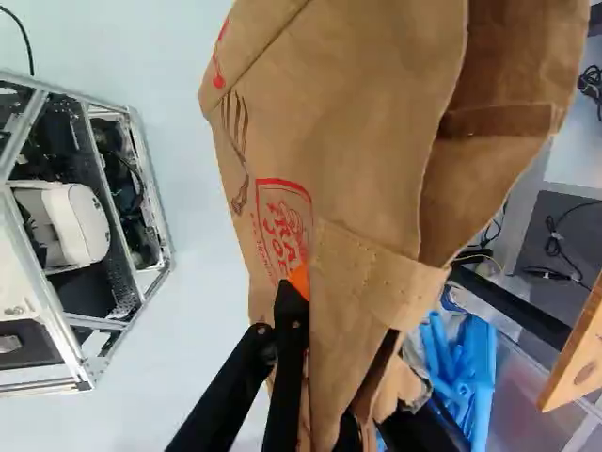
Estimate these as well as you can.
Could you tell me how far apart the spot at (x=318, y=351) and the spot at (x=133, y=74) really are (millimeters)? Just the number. 997
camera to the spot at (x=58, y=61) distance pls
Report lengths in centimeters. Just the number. 64.2
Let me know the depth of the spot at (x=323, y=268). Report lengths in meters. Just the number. 0.094
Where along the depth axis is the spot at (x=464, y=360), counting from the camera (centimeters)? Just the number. 131.1
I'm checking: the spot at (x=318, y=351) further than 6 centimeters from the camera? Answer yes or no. Yes.
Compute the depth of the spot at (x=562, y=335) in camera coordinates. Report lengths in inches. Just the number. 24.8
